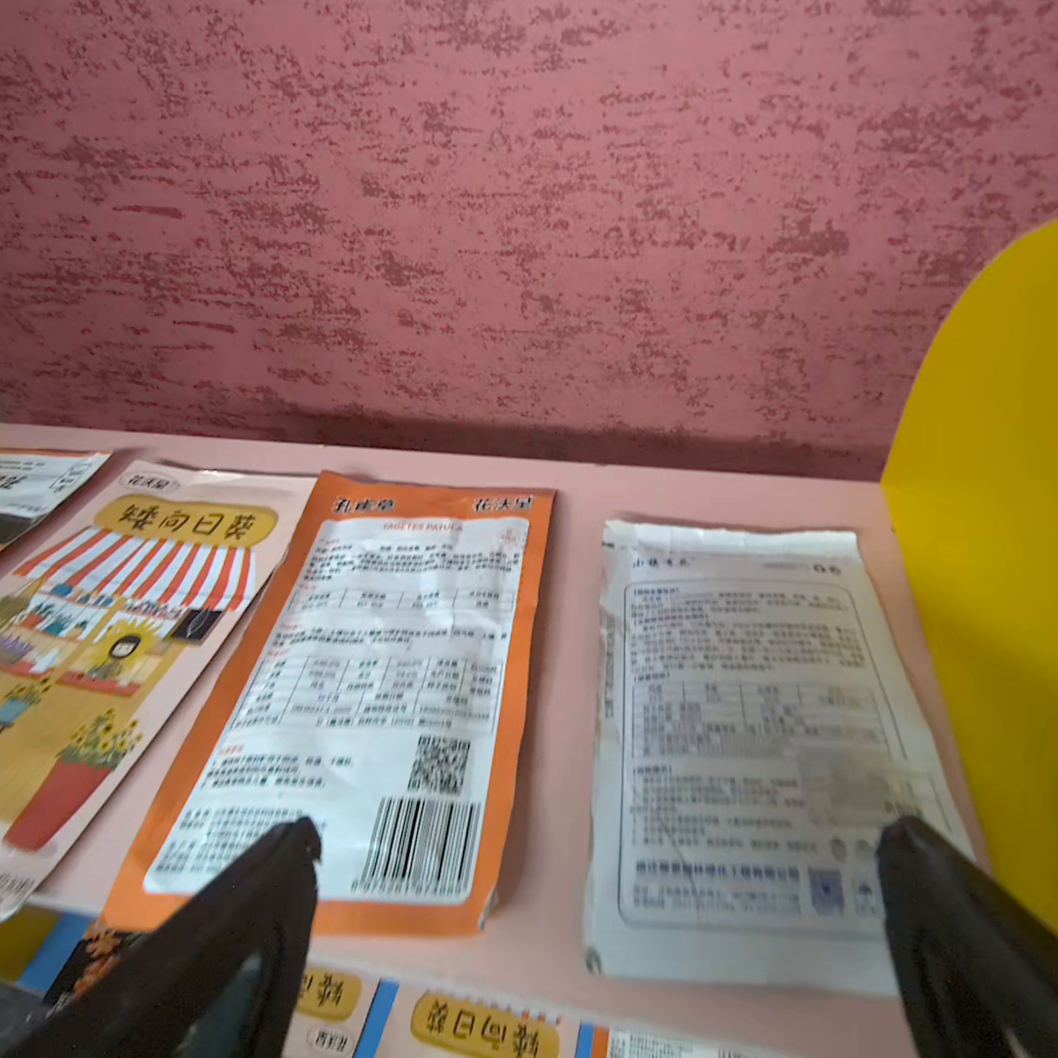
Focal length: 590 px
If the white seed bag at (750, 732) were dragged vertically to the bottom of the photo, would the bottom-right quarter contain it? yes
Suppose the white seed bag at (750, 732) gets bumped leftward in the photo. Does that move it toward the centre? yes
